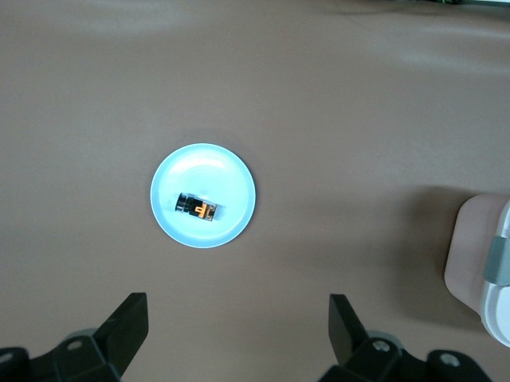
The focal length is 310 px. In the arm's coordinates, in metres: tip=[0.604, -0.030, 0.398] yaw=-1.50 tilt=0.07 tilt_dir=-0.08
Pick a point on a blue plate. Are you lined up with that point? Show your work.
Blue plate: pixel (205, 171)
Going straight down, the gripper lands at: (250, 224)
Error right in the image: about -0.078 m
Error up in the image: about 0.098 m
Image right, in the arm's axes = (cos(yaw), sin(yaw)) = (cos(-1.50), sin(-1.50)) = (0.071, -0.997)
Image up, in the arm's axes = (-sin(yaw), cos(yaw)) = (0.997, 0.071)
Move = error right * image right + error up * image up = -0.078 * (0.071, -0.997) + 0.098 * (0.997, 0.071) = (0.092, 0.085) m
Target = tip + move = (0.604, -0.030) + (0.092, 0.085) = (0.696, 0.055) m
Length of the move = sqrt(0.092^2 + 0.085^2) = 0.125 m
Lined up (within 0.02 m)? 0.125 >= 0.02, so no
